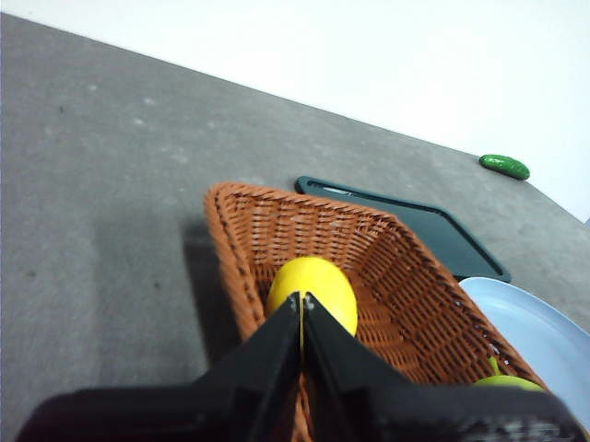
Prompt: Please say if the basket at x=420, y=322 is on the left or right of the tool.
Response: right

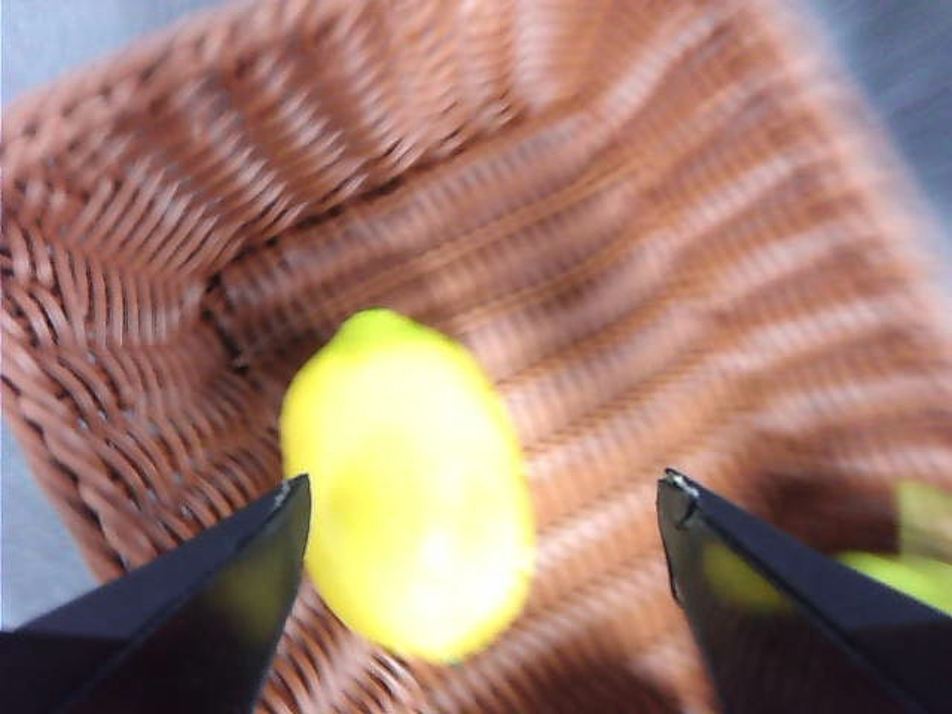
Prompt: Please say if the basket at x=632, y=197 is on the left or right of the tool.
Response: right

